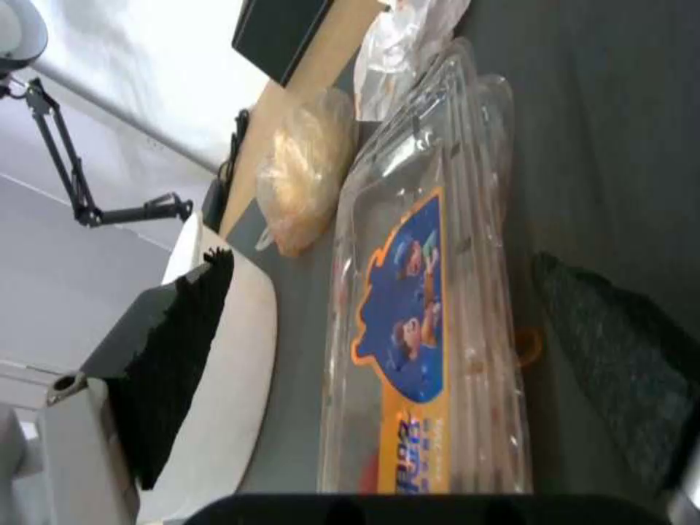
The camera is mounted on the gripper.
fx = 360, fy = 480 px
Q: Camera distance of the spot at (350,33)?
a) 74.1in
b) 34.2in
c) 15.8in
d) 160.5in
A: c
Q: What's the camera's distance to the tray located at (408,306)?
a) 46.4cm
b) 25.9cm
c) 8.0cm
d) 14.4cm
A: d
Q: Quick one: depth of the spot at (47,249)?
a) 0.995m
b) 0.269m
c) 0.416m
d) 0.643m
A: a
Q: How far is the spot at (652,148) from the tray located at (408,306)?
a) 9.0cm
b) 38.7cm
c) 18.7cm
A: a
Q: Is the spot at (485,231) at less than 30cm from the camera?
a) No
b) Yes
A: b
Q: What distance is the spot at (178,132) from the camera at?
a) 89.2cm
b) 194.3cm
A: a
